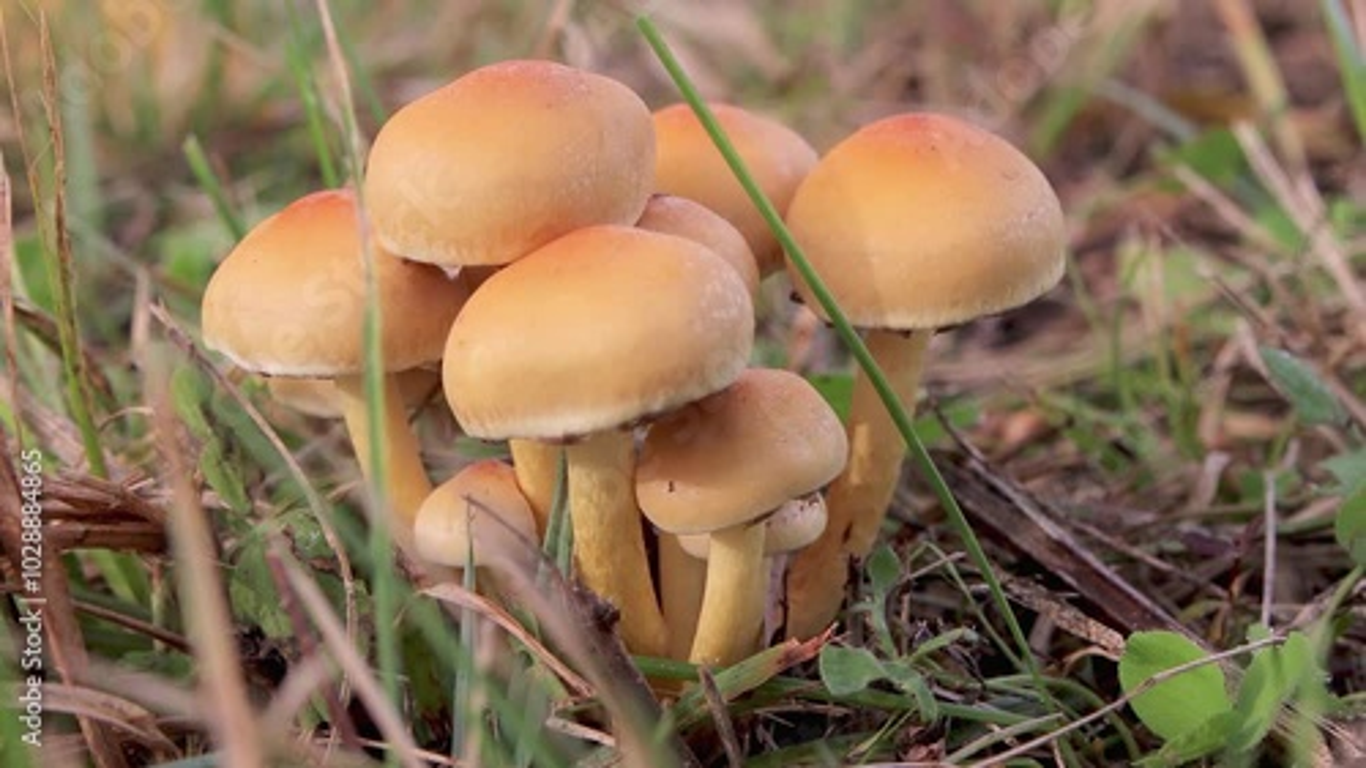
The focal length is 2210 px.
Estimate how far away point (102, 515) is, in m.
0.30
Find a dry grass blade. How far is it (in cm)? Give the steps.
Pixel: (66, 261)
Endpoints: (39, 15), (99, 474)
Size in the image = √((99 − 39)² + (474 − 15)²) = 463 px
True size ≈ 6.5 cm
Depth = focal length × true size / size in the image = 2210 × 6.5 / 463 = 31.0 cm
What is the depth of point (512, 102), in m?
0.28
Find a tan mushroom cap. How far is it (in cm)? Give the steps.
Pixel: (596, 334)
Endpoints: (443, 378), (747, 293)
Size in the image = √((747 − 443)² + (378 − 293)²) = 316 px
True size ≈ 3.7 cm
Depth = focal length × true size / size in the image = 2210 × 3.7 / 316 = 25.9 cm
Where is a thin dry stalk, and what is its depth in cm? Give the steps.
Pixel: (288, 463)
Endpoints: (154, 304), (348, 695)
Size in the image = √((348 − 154)² + (695 − 304)²) = 436 px
True size ≈ 6.1 cm
Depth = focal length × true size / size in the image = 2210 × 6.1 / 436 = 30.9 cm
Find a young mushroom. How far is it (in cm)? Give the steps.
Pixel: (908, 285)
Endpoints: (804, 635), (957, 121)
Size in the image = √((957 − 804)² + (635 − 121)²) = 536 px
True size ≈ 7.0 cm
Depth = focal length × true size / size in the image = 2210 × 7.0 / 536 = 28.9 cm
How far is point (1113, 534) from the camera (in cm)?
35.8
